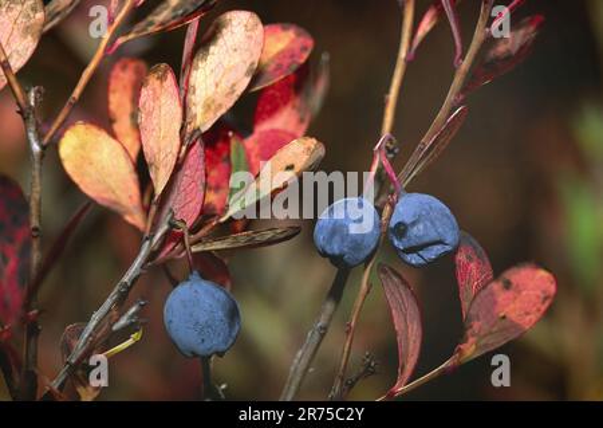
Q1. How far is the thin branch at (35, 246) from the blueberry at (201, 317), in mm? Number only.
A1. 18

